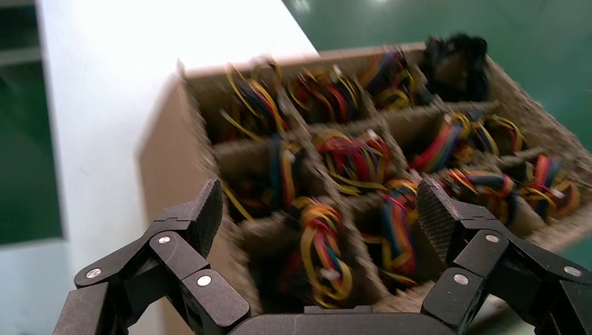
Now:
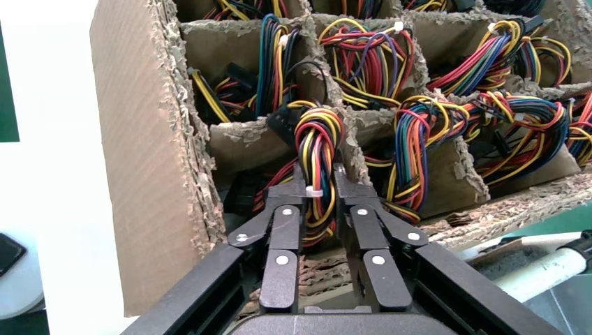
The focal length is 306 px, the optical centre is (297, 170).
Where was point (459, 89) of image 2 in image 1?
[431, 167]
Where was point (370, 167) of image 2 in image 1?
[368, 244]
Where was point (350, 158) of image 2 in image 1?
[351, 239]
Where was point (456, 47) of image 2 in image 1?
[426, 130]
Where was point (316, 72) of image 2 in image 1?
[315, 173]
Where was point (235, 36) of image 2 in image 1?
[252, 153]
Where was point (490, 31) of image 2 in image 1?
[447, 121]
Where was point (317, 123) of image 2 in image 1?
[319, 220]
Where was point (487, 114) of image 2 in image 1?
[455, 190]
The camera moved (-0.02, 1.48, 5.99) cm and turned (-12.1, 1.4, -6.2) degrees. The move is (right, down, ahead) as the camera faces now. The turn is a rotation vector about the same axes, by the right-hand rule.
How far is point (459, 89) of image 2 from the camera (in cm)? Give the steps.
Same point in image 1: (431, 167)
Lens distortion: small
With the camera's turn undone = (431, 167) rotated by (12.1, -1.4, 6.2) degrees = (428, 116)
Parallax in x = 428 - 459 = -31 px
Pixels from centre = 428 - 297 = 131 px
Depth = (focal length × move right - pixels from centre × move ahead) / parallax = (306 × (-0.02) - 131 × 5.99) / (-31) = (-6.12 - 784.69) / (-31) = -790.81 / (-31) = 25.5 cm
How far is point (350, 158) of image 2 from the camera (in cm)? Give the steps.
Same point in image 1: (351, 239)
Lens distortion: small
With the camera's turn undone = (351, 239) rotated by (12.1, -1.4, 6.2) degrees = (338, 178)
Parallax in y = 178 - 158 = 20 px
Pixels from centre = 178 - 170 = 8 px
Depth = (focal length × move down - pixels from centre × move ahead) / parallax = (306 × 1.48 - 8 × 5.99) / 20 = (452.88 - 47.92) / 20 = 404.96 / 20 = 20.2 cm
